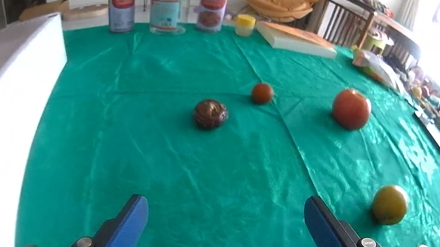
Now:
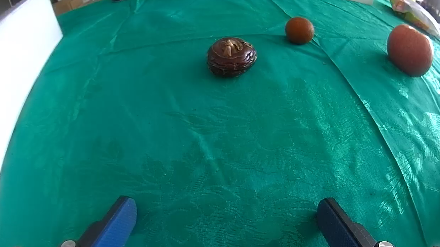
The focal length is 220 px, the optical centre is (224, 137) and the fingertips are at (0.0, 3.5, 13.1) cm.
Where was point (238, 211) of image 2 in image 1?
[211, 217]
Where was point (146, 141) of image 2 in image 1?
[152, 170]
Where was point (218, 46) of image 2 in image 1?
[202, 106]
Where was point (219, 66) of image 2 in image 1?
[202, 122]
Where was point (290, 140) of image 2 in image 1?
[245, 177]
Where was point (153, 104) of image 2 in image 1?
[155, 144]
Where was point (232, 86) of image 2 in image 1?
[209, 136]
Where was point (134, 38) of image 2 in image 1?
[135, 81]
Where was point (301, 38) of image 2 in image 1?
[262, 100]
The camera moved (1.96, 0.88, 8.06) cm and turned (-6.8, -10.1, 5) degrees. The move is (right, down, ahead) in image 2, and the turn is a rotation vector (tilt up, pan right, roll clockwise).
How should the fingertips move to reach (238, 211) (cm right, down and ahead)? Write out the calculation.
Match in image 1: (211, 217)
Lens distortion: too large to triangulate
Estimated depth ≈ 11.1 cm
Right of the camera ≈ 0.7 cm
Down from the camera ≈ 3.9 cm
Offset = (right, down, depth) − fingertips = (0.7, 3.9, 11.1) − (0.0, 3.5, 13.1) = (0.7, 0.4, -2.0) cm
Would closing now pinch that exact spot? yes
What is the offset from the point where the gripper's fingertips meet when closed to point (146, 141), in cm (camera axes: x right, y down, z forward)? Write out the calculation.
Match in image 1: (152, 170)
Lens distortion: small
Without the rotation = (152, 170) rotated by (6.8, 10.1, -5) degrees = (195, 147)
Disparity in x = 195 − 146 = 49 px
Pixels from centre = 195 − 224 = -29 px
Depth = (focal length × move right − pixels from centre × move ahead) ÷ disparity = (220 × 1.96 − (-29) × 8.06) ÷ 49 = (431.2 − (-233.74)) ÷ 49 = 664.94 ÷ 49 = 13.6 cm
Right of the camera ≈ -5.1 cm
Down from the camera ≈ 0.2 cm
Offset = (right, down, depth) − fingertips = (-5.1, 0.2, 13.6) − (0.0, 3.5, 13.1) = (-5.1, -3.3, 0.5) cm
Would closing now pinch that exact spot? no
